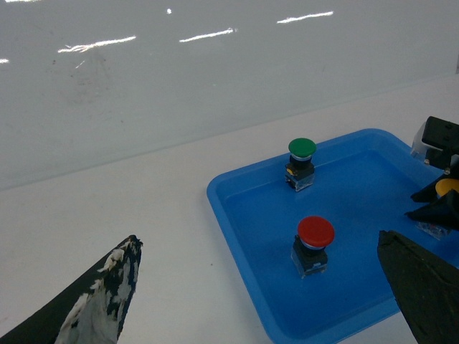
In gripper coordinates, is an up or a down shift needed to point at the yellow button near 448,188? You'd move down.
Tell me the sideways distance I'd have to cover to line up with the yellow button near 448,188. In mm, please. Something like 234 millimeters right.
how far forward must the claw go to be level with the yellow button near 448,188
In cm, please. Estimated 19.9 centimeters.
